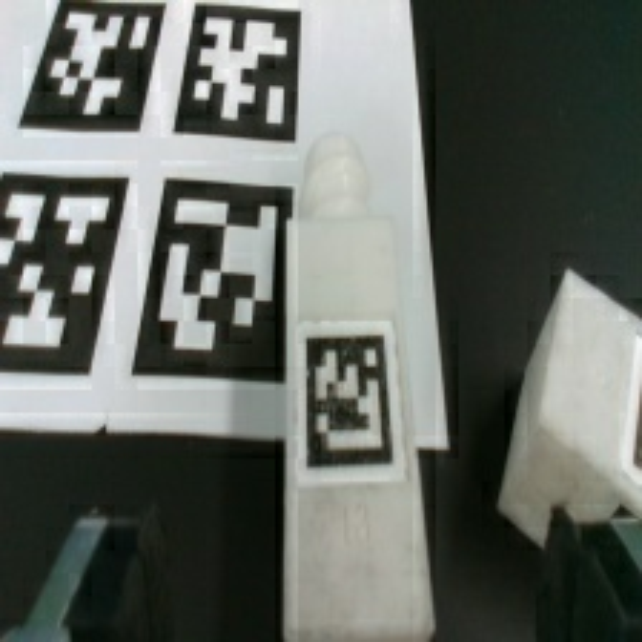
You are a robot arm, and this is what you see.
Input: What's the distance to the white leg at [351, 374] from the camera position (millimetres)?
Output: 109 millimetres
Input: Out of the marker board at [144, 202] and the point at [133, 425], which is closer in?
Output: the point at [133, 425]
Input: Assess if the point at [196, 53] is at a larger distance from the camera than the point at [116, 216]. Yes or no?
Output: yes
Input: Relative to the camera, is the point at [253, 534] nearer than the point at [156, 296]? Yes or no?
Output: yes
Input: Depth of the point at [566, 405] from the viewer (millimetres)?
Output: 107 millimetres
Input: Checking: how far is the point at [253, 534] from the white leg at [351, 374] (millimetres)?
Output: 41 millimetres
